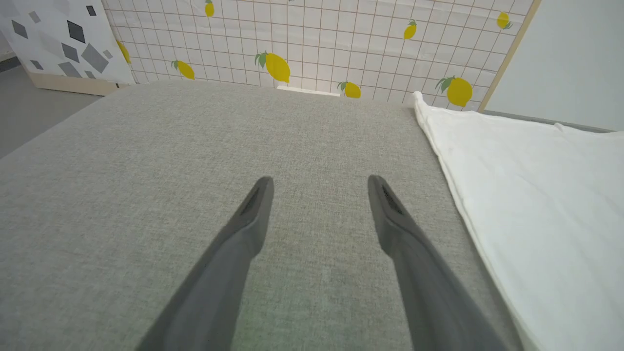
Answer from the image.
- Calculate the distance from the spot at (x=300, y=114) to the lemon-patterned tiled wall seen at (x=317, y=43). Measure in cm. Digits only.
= 56.6
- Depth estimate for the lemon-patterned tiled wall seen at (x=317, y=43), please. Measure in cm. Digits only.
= 73.5
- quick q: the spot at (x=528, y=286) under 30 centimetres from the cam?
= yep
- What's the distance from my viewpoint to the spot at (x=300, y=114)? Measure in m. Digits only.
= 0.271
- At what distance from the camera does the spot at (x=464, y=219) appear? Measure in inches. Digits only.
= 6.5
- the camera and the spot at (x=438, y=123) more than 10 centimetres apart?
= yep
